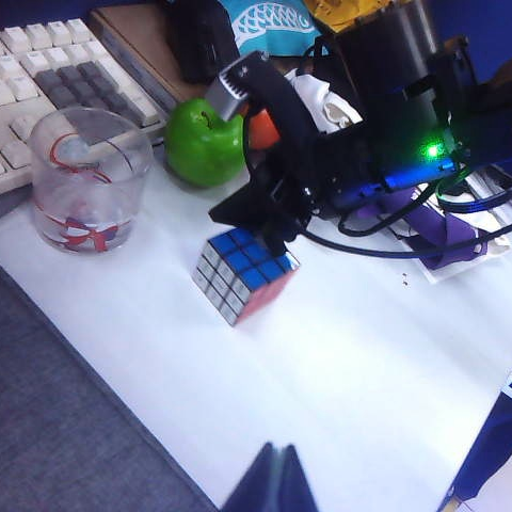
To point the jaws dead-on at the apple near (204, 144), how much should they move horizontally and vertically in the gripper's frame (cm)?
You'd move 10.4 centimetres left and 4.3 centimetres down.

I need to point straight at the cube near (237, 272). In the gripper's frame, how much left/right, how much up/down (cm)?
The gripper should go 6.1 centimetres left and 11.1 centimetres down.

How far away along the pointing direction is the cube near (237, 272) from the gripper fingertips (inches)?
Around 10.0 inches forward.

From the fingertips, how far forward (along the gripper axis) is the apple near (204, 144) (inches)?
14.4 inches or so.

